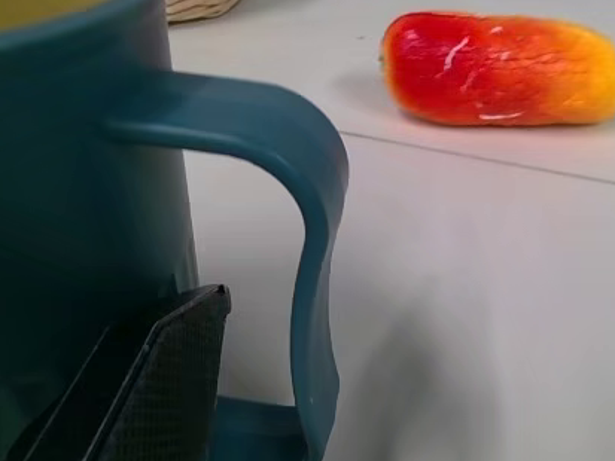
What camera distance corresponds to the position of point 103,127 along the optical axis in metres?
0.07

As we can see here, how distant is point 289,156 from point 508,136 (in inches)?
8.75

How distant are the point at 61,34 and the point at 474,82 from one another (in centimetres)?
21.6

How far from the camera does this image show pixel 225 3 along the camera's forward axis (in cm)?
39.4

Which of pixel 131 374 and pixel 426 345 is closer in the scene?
pixel 131 374

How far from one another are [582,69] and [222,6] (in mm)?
235

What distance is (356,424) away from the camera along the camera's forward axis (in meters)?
0.14

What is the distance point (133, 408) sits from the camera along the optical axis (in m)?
0.06

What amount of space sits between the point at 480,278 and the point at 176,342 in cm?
12.9

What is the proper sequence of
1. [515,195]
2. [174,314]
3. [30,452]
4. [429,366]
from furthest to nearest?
[515,195] > [429,366] > [174,314] > [30,452]

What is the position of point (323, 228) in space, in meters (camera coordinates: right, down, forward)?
(0.002, 0.000, 0.081)

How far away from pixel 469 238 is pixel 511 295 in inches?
1.34

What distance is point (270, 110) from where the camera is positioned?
0.08 m

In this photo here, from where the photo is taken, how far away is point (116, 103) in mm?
75

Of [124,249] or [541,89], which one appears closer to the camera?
[124,249]

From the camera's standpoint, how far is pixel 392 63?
0.26 metres

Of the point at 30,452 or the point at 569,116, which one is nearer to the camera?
the point at 30,452

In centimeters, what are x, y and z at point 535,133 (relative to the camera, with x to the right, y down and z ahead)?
(10.9, -4.7, 27.5)

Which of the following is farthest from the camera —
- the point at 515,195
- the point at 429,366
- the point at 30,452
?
the point at 515,195

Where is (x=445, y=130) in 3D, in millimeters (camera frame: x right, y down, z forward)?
(65, -47, 275)

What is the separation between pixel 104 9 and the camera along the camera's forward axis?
0.07 m

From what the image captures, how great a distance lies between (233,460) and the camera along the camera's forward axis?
11.5 cm

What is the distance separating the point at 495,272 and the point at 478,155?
89 millimetres
